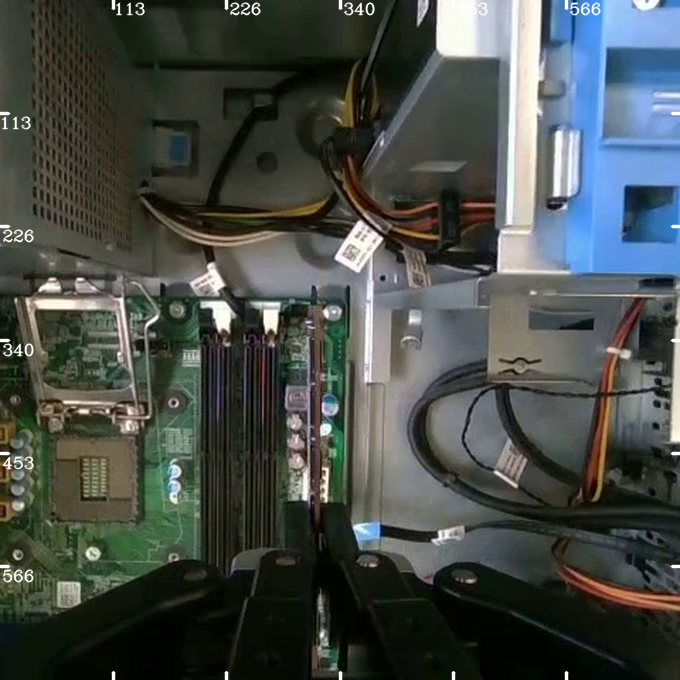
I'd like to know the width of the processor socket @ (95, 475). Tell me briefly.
I'd say 1.5 inches.
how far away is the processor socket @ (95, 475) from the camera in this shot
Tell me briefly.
It's about 10.4 inches away.
